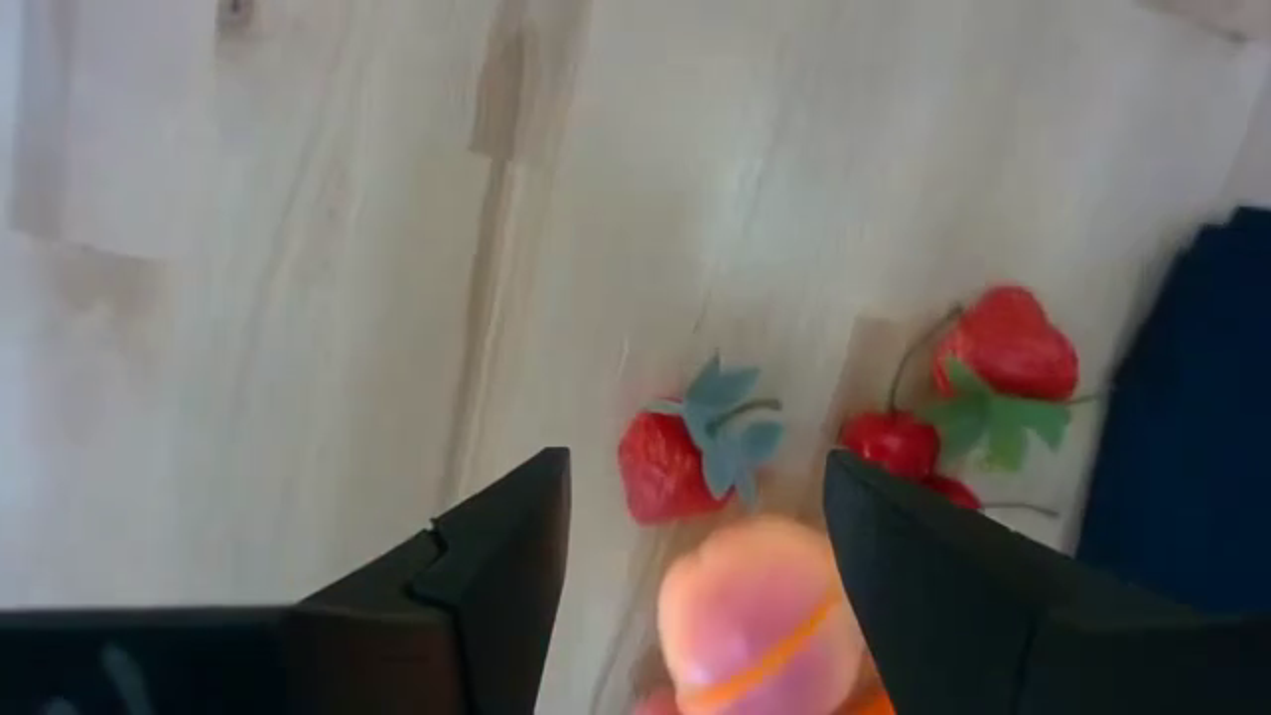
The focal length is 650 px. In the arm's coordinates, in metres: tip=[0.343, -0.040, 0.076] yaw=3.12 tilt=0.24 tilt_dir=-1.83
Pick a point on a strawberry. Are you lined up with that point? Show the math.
Strawberry: pixel (690, 455)
Spot straight below the gripper: (663, 400)
Offset right in the picture ≈ 0.006 m
Offset up in the picture ≈ -0.014 m
Picture right, in the arm's axes = (cos(yaw), sin(yaw)) = (cos(3.12), sin(3.12)) = (-1.000, 0.022)
Picture up, in the arm's axes = (-sin(yaw), cos(yaw)) = (-0.022, -1.000)
Move = offset right × picture right + offset up × picture up = 0.006 × (-1.000, 0.022) + (-0.014) × (-0.022, -1.000) = (-0.006, 0.014) m
Target = tip + move = (0.343, -0.040) + (-0.006, 0.014) = (0.337, -0.026) m
Length of the move = √((-0.006)² + 0.014²) = 0.015 m
Lined up (within 0.02 m)? 0.015 < 0.02, so yes
